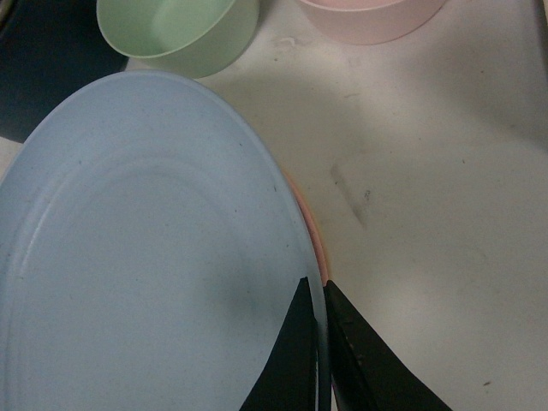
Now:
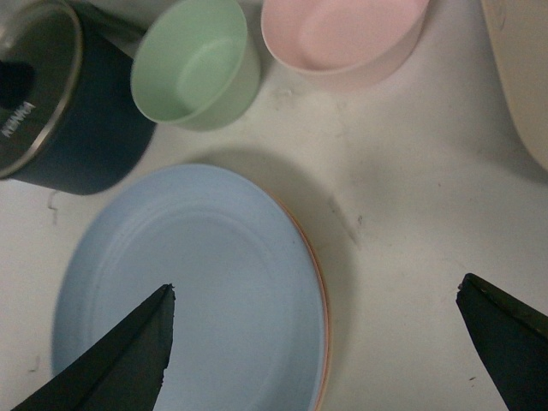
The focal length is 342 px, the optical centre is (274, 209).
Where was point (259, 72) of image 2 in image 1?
[258, 16]
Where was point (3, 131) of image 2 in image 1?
out of view
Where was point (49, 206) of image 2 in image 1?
out of view
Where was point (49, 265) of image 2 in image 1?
out of view
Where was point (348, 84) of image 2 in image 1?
[367, 34]
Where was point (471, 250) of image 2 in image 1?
[496, 237]
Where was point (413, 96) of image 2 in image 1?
[439, 57]
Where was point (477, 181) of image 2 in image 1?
[508, 159]
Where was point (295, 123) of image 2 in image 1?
[297, 78]
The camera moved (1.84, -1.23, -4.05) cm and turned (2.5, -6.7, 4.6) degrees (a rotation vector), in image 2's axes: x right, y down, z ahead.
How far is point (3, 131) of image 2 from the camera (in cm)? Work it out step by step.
Match in image 1: out of view, so can't triangulate
Depth by eye ≈ 28.1 cm
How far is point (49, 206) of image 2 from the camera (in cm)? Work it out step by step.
Match in image 1: out of view, so can't triangulate
Depth by eye ≈ 38.5 cm
